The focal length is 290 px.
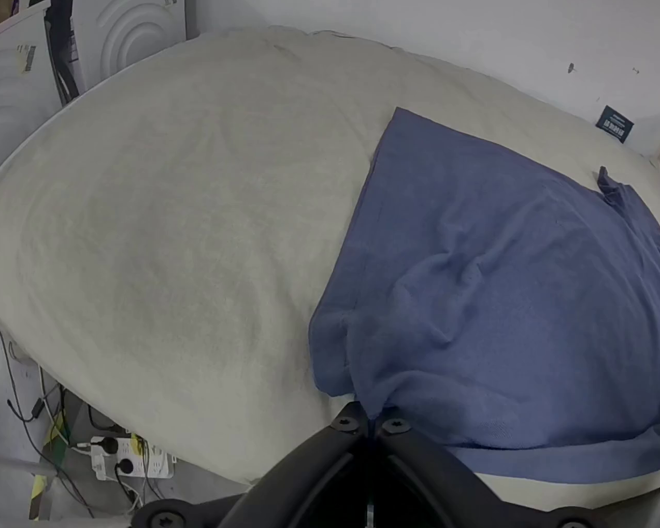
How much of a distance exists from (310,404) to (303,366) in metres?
0.027

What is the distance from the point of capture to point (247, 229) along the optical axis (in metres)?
0.261

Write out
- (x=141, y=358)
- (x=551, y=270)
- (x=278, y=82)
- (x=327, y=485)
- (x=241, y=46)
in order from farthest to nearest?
(x=241, y=46), (x=278, y=82), (x=551, y=270), (x=141, y=358), (x=327, y=485)

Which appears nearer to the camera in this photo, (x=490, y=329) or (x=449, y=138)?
(x=490, y=329)

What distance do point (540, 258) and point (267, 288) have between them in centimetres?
27.3

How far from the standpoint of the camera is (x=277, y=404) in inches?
7.12

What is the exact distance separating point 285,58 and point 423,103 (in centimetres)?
35.7

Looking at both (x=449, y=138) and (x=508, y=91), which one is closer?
(x=449, y=138)

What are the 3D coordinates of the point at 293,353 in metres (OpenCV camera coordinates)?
(-0.026, 0.062, 0.200)

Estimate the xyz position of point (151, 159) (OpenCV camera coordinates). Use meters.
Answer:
(-0.231, -0.131, 0.324)

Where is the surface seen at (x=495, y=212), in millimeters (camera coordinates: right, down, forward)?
(184, -61, 293)

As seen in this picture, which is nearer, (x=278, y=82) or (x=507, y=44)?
(x=278, y=82)

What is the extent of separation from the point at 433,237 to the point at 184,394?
0.244 metres

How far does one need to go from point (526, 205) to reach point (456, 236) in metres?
0.134

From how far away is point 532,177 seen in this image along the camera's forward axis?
359mm

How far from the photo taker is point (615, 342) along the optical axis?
0.664 feet

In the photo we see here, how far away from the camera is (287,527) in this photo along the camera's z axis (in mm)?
44

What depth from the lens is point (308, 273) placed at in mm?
237

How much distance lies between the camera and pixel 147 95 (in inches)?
17.94

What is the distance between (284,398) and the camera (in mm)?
183

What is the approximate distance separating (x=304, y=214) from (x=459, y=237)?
0.150 meters

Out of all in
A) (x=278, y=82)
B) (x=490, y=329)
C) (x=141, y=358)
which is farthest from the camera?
(x=278, y=82)

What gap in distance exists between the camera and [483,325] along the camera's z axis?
21.2 cm
